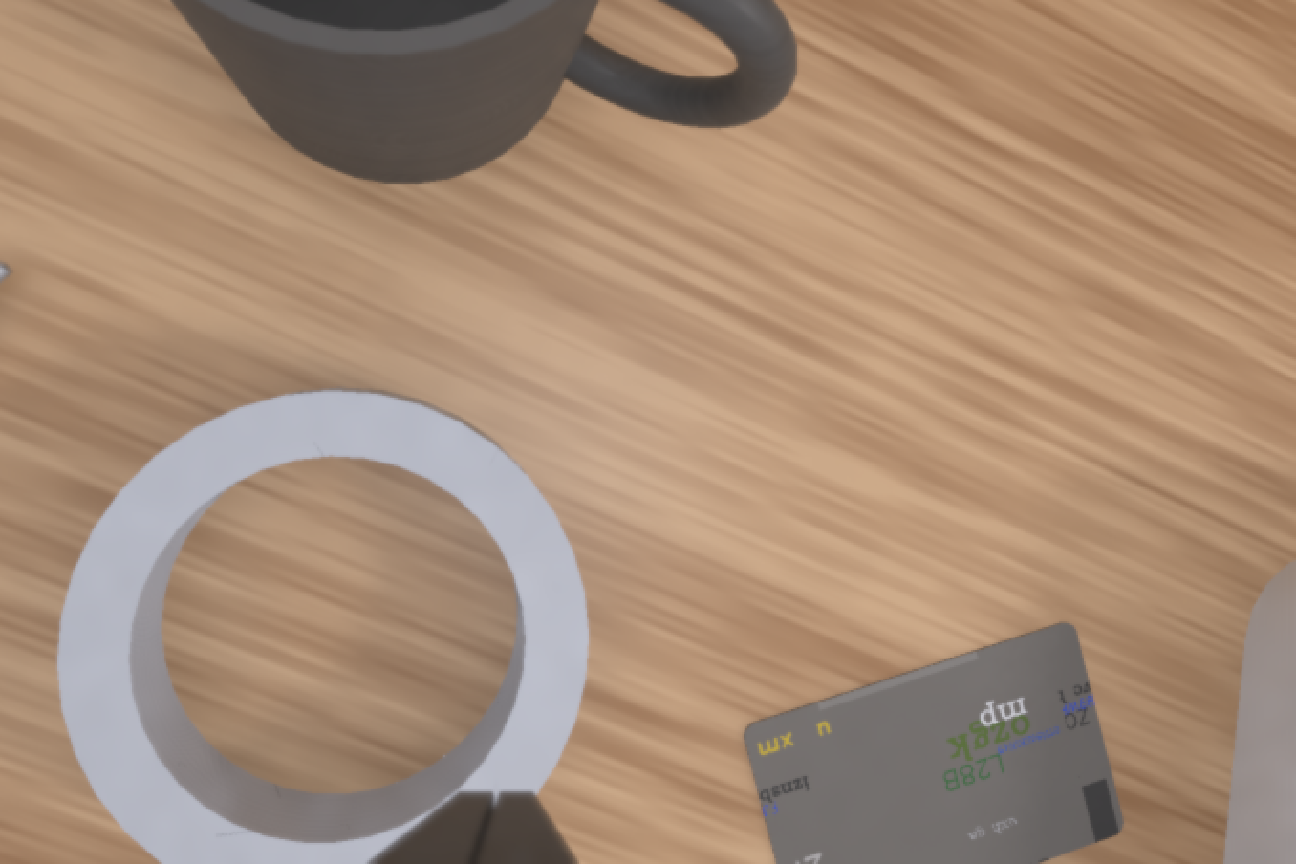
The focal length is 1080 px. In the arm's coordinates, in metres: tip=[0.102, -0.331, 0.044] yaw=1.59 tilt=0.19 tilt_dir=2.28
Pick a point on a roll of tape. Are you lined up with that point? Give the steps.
Roll of tape: at (144, 706)
Where the gripper would land: (466, 552)
Offset right in the picture: about -0.062 m
Offset up in the picture: about -0.025 m
Picture right, in the arm's axes = (cos(yaw), sin(yaw)) = (cos(1.59), sin(1.59)) = (-0.019, 1.000)
Picture up, in the arm's axes = (-sin(yaw), cos(yaw)) = (-1.000, -0.019)
Move = offset right * picture right + offset up * picture up = -0.062 * (-0.019, 1.000) + (-0.025) * (-1.000, -0.019) = (0.026, -0.062) m
Target = tip + move = (0.102, -0.331) + (0.026, -0.062) = (0.128, -0.393) m
Length of the move = sqrt(0.026^2 + (-0.062)^2) = 0.067 m
Lined up (within 0.02 m)? 0.067 >= 0.02, so no
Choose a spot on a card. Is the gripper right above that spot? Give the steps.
Card: at (943, 763)
Where the gripper would land: (466, 552)
Offset right in the picture: about 0.112 m
Offset up in the picture: about -0.054 m
Picture right, in the arm's axes = (cos(yaw), sin(yaw)) = (cos(1.59), sin(1.59)) = (-0.019, 1.000)
Picture up, in the arm's axes = (-sin(yaw), cos(yaw)) = (-1.000, -0.019)
Move = offset right * picture right + offset up * picture up = 0.112 * (-0.019, 1.000) + (-0.054) * (-1.000, -0.019) = (0.052, 0.113) m
Target = tip + move = (0.102, -0.331) + (0.052, 0.113) = (0.154, -0.218) m
Length of the move = sqrt(0.052^2 + 0.113^2) = 0.124 m
Lined up (within 0.02 m)? 0.124 >= 0.02, so no
